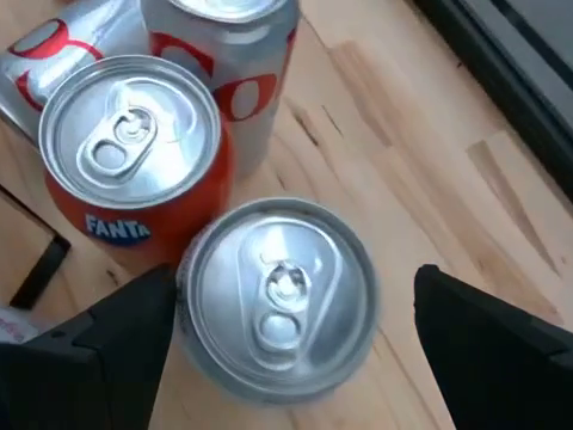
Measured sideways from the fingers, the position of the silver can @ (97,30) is nine centimetres left.
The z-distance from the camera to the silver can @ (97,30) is nineteen centimetres.
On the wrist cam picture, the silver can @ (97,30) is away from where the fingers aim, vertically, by eight centimetres up.
